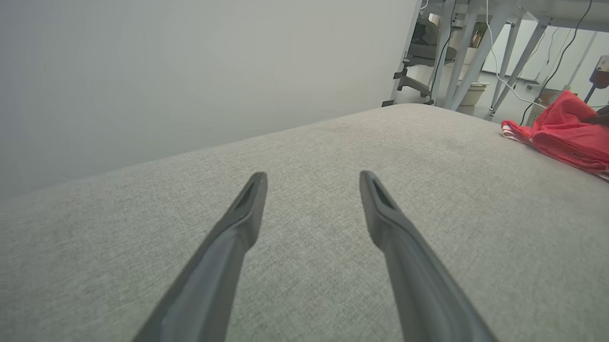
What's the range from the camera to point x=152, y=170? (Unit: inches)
around 7.1 in
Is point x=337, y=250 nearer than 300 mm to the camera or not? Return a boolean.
true
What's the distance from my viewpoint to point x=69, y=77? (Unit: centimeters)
around 26.3 cm
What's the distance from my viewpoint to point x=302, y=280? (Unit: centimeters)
around 11.7 cm
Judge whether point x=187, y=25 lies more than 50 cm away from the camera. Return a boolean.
false
